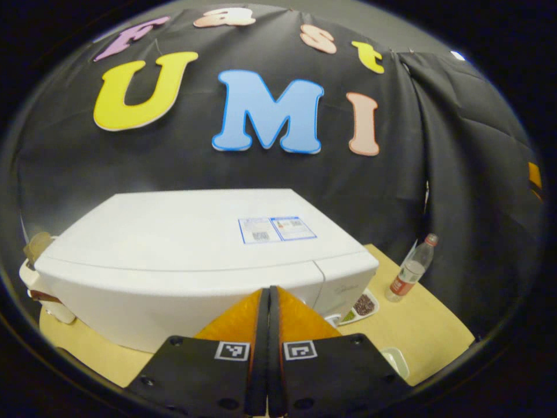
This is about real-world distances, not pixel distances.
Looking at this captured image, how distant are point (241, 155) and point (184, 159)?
0.538 ft

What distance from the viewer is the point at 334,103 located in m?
0.530

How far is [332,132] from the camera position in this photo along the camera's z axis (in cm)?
56.9

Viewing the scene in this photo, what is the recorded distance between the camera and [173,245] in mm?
171

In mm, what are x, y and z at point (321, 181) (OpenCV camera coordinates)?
(152, -109, 629)

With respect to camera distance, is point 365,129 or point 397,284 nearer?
point 397,284

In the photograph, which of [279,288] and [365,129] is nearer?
[279,288]

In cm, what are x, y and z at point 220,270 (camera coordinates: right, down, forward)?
(-5.0, 6.1, 14.8)

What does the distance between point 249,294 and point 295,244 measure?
0.280ft

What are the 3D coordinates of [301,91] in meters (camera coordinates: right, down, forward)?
(0.080, -0.424, 0.476)

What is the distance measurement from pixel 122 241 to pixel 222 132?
0.418 meters

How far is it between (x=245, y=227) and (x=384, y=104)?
83.7 cm

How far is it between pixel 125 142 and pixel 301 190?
587 mm

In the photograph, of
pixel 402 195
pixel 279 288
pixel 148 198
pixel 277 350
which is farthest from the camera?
pixel 402 195

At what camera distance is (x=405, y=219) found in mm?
802

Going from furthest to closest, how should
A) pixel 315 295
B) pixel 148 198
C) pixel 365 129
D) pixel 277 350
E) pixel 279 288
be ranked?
pixel 365 129 → pixel 148 198 → pixel 315 295 → pixel 279 288 → pixel 277 350

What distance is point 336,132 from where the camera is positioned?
57.5 cm

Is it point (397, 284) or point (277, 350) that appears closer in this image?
point (277, 350)

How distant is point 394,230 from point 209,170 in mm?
896

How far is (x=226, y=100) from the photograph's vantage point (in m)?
0.424

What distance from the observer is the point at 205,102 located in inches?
16.05

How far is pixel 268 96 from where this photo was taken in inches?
17.85

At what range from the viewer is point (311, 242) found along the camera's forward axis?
8.14 inches
